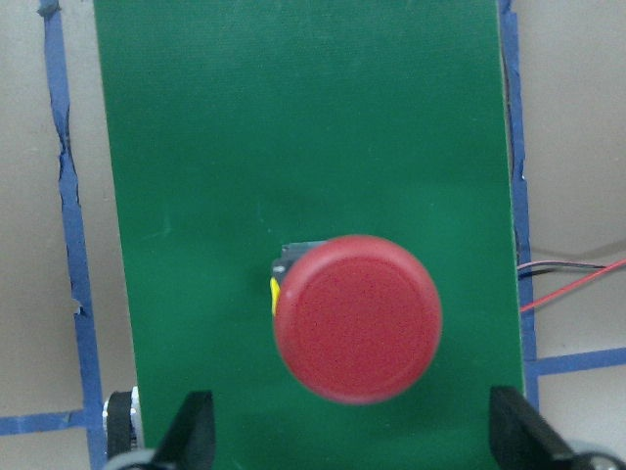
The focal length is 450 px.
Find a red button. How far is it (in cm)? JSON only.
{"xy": [357, 320], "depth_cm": 13.0}
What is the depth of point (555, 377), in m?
0.254
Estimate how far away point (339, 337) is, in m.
0.131
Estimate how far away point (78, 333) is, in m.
0.238
